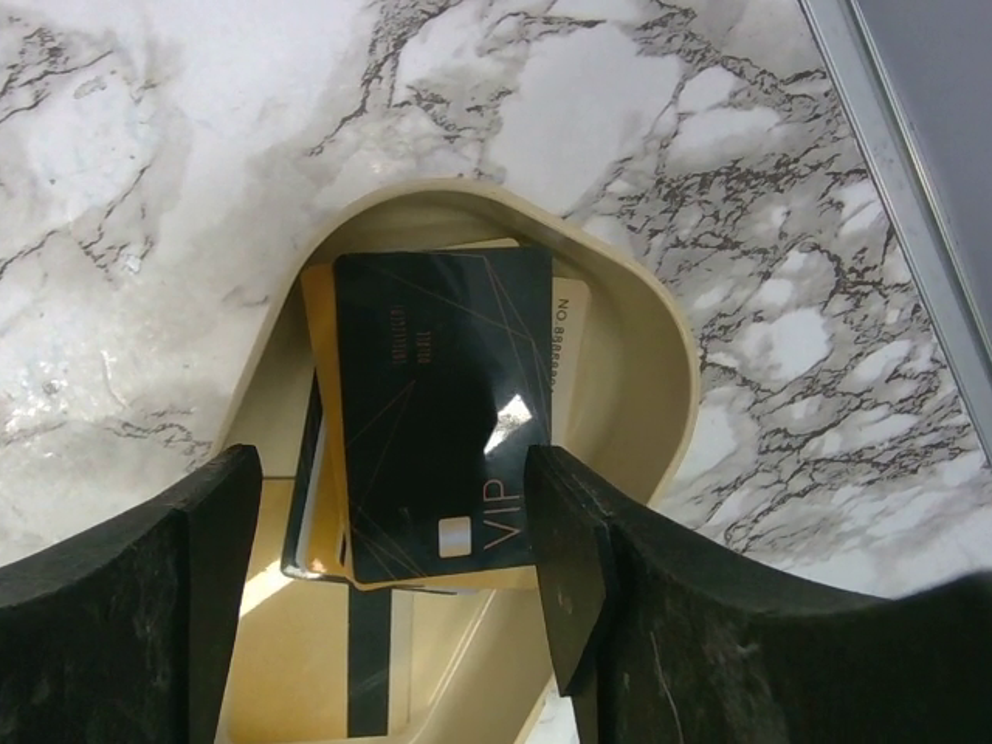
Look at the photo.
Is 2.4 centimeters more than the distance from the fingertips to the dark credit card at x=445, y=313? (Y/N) N.
